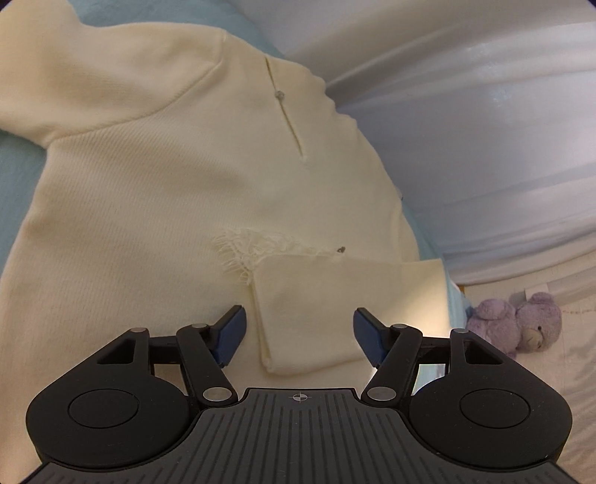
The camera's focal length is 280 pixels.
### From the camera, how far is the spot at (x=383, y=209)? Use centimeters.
31.8 cm

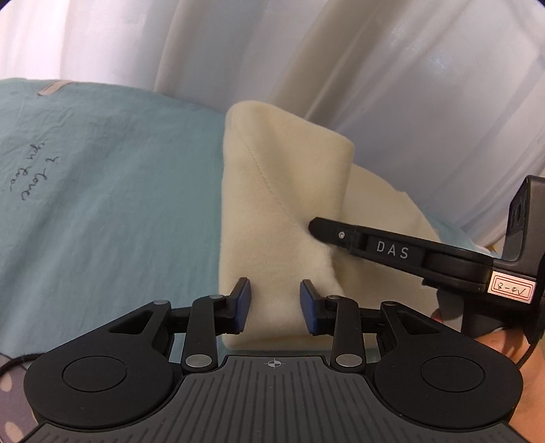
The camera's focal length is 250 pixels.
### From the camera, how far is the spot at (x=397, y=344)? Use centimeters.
6.4 cm

